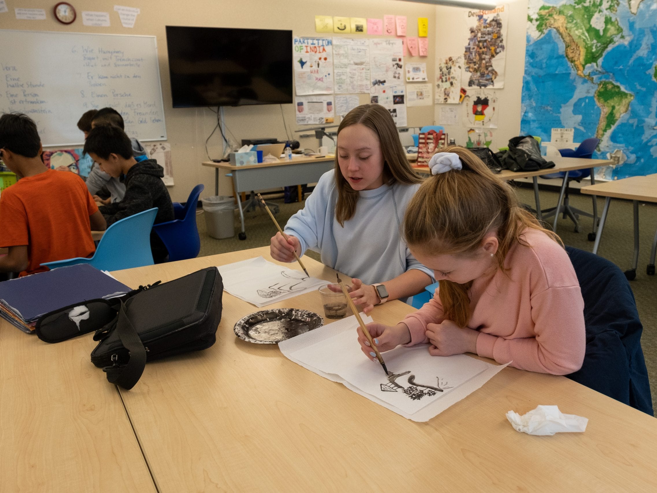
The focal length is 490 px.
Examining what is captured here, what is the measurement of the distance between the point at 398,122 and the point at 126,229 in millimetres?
5776

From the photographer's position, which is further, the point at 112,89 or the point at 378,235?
the point at 112,89

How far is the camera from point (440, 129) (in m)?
5.65

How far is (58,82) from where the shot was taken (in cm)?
494

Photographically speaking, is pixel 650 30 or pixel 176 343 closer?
pixel 176 343

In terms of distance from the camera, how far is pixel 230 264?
1701 mm

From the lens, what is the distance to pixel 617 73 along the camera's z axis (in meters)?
5.20

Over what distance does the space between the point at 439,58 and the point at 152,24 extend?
13.3ft

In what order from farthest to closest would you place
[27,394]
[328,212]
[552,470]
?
[328,212] > [27,394] > [552,470]

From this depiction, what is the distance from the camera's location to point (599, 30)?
5.26m

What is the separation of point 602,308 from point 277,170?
12.9ft

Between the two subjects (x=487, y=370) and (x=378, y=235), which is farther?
(x=378, y=235)

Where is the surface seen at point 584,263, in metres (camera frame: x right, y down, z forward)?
(0.60, 0.04, 1.15)

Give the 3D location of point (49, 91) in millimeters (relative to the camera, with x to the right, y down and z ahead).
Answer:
(-2799, -1559, 4917)

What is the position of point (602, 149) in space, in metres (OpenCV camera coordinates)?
(3.04, -1.08, 5.49)

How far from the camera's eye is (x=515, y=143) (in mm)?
3998

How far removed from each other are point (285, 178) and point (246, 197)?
5.11ft

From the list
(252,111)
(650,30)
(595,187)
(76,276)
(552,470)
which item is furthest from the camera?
(252,111)

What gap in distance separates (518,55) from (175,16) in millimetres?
4127

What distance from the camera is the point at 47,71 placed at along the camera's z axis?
16.0ft

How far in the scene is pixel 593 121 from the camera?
5495 mm

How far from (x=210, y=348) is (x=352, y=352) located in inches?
12.7

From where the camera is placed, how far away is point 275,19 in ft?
19.7
